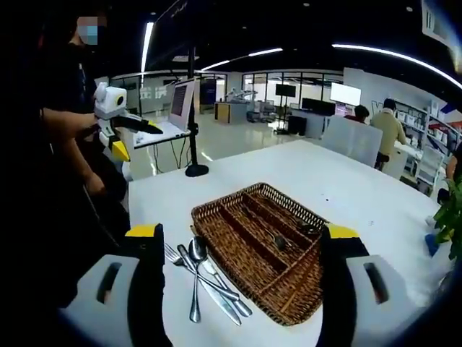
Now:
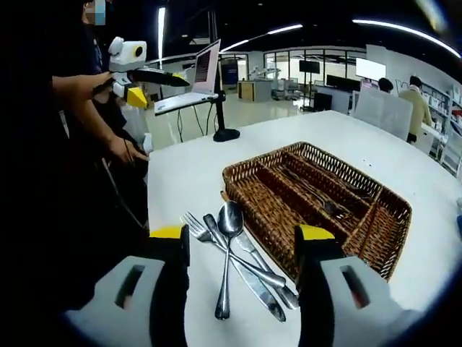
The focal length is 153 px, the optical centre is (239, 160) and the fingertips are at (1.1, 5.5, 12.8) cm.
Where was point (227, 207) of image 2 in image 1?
[194, 241]
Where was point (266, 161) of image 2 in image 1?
[228, 201]
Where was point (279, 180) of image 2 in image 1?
[235, 220]
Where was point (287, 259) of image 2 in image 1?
[239, 281]
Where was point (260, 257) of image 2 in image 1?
[221, 279]
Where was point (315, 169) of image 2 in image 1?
[268, 210]
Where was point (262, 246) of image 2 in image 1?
[222, 270]
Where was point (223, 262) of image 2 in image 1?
[193, 281]
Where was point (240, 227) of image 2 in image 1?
[204, 256]
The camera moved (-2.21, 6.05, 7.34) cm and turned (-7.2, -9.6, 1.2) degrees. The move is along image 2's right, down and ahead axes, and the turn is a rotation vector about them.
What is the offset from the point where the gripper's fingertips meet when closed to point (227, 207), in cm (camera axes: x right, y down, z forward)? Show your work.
In image 1: (194, 241)
Lens distortion: too large to triangulate
Depth ≈ 24.7 cm
Right of the camera ≈ -2.0 cm
Down from the camera ≈ 7.9 cm
From the fingertips = (right, down, depth) − fingertips = (-2.0, 7.9, 24.7) − (1.1, 5.5, 12.8) = (-3.1, 2.4, 11.9) cm
Between the fingers? no
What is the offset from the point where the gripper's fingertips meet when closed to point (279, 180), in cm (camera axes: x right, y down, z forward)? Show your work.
In image 1: (235, 220)
Lens distortion: too large to triangulate
Depth ≈ 28.6 cm
Right of the camera ≈ 7.7 cm
Down from the camera ≈ 3.8 cm
From the fingertips = (right, down, depth) − fingertips = (7.7, 3.8, 28.6) − (1.1, 5.5, 12.8) = (6.6, -1.7, 15.8) cm
Between the fingers? no
